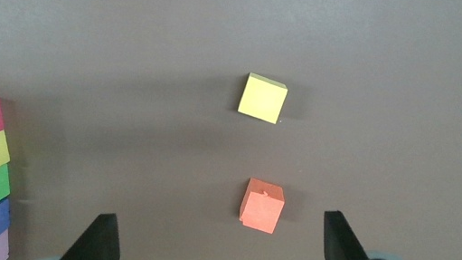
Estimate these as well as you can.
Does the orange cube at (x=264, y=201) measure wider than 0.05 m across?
Yes

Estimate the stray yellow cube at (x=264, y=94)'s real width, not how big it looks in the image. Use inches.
2.4 in

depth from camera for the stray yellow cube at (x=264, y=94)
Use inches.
21.4 in

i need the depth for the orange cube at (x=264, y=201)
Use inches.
22.4 in

